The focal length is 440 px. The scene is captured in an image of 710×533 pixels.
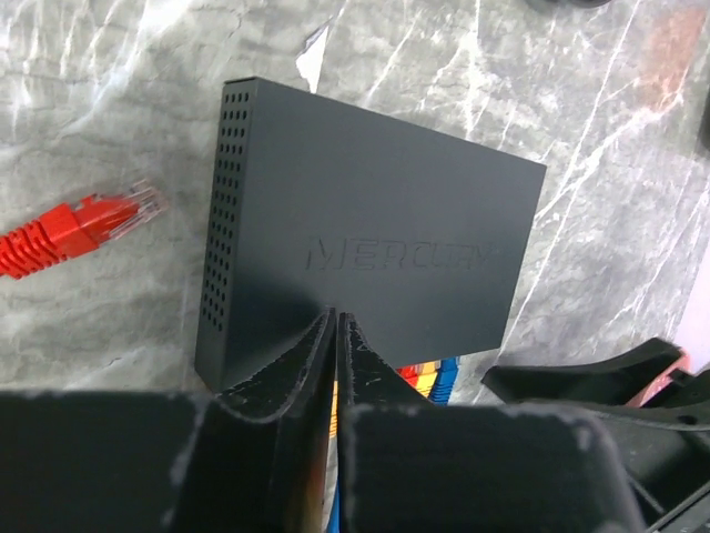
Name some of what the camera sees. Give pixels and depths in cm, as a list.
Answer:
- loose red plug (83, 222): 11.2 cm

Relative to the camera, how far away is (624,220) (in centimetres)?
35.7

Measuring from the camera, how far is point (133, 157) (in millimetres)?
127

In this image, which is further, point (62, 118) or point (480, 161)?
point (480, 161)

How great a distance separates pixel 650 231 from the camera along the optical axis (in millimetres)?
402

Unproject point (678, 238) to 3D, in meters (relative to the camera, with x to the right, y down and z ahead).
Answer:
(0.346, -0.033, 0.458)

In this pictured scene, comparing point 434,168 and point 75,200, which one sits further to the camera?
point 434,168

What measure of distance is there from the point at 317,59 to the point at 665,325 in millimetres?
545

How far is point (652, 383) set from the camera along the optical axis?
0.260m

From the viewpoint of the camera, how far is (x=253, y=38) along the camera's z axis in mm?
139

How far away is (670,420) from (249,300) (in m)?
0.212

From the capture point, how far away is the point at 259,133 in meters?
0.122

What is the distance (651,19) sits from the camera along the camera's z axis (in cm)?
29.6

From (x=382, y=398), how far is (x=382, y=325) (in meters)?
0.096

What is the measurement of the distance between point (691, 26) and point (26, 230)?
0.453 metres

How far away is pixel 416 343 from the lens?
0.190m

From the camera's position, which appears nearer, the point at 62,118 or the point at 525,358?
the point at 62,118

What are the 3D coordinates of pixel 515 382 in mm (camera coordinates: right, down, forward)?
(99, 69, 264)
